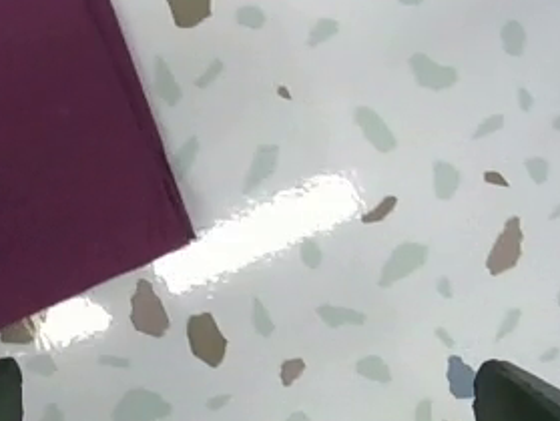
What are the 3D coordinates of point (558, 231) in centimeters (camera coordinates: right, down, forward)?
(10.5, 0.8, 30.2)

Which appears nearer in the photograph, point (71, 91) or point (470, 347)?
point (71, 91)

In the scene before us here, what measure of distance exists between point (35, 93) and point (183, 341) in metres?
0.09

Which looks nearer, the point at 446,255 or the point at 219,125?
the point at 219,125

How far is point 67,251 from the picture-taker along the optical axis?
24.9 cm

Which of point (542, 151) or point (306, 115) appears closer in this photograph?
point (306, 115)

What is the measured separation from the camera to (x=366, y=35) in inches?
10.45

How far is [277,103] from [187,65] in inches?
1.25

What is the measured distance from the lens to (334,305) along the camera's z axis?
28.1cm

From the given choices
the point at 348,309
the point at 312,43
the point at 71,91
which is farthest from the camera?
the point at 348,309

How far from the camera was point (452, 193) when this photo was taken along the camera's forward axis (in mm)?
286

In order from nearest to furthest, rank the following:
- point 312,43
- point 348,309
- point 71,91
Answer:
point 71,91 < point 312,43 < point 348,309

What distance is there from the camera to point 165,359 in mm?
267

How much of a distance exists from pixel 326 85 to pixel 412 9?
0.125ft

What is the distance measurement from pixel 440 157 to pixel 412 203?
0.02m

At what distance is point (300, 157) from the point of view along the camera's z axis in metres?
0.27

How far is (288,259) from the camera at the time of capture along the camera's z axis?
0.895 ft

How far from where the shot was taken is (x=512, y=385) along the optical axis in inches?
5.09

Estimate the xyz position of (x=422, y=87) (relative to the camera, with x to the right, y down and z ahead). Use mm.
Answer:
(48, -41, 275)

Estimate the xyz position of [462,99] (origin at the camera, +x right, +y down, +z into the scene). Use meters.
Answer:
(0.063, -0.038, 0.280)

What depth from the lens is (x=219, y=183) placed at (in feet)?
0.86

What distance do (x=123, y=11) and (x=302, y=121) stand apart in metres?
0.07
